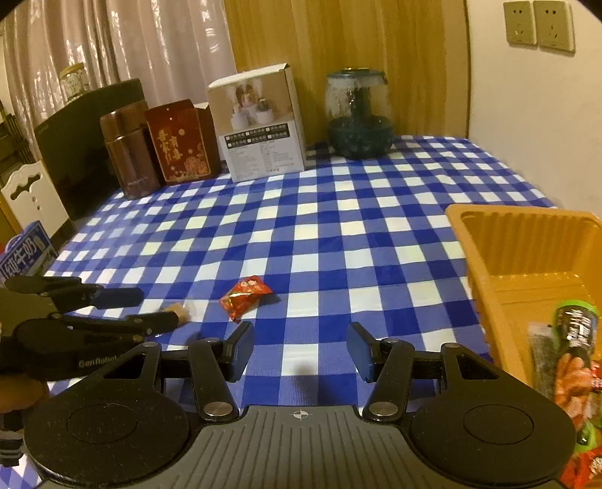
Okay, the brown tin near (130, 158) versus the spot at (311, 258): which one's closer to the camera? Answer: The spot at (311, 258)
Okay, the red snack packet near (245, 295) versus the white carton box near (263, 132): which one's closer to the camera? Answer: The red snack packet
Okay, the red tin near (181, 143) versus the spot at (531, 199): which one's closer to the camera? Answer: The spot at (531, 199)
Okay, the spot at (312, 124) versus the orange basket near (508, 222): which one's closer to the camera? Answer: The orange basket near (508, 222)
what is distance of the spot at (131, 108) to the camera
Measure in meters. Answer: 0.415 m
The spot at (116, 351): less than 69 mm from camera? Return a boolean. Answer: False
